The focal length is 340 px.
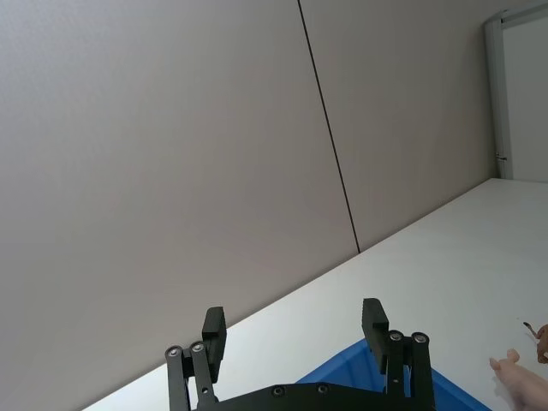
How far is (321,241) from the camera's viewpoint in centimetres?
63.4

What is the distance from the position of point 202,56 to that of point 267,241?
1.018ft

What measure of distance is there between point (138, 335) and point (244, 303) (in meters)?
0.172

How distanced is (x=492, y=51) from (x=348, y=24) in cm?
36.1

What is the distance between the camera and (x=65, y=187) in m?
0.437

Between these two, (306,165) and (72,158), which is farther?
(306,165)

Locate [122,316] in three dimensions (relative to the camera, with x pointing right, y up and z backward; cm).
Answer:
(-22.5, -17.0, -49.1)

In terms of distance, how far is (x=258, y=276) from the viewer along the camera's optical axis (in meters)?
0.584

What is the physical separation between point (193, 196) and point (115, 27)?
0.248m

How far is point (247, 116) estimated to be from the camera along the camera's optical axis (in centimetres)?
53.4

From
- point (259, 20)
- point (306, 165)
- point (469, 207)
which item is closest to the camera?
point (259, 20)

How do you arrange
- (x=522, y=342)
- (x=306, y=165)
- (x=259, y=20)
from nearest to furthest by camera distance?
(x=522, y=342) < (x=259, y=20) < (x=306, y=165)

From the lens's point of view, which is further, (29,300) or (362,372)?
(29,300)

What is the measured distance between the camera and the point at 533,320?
0.408 m

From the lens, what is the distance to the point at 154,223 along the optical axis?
494 millimetres

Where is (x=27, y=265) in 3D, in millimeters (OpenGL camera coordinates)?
(-318, -83, -429)

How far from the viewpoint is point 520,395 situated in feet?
0.994

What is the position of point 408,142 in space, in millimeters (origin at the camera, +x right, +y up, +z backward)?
(274, 119, -691)

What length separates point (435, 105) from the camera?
2.317ft

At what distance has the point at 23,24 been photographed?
395 mm

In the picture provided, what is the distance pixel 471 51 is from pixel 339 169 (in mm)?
417

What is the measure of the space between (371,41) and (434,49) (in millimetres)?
164

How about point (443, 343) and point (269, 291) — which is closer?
point (443, 343)
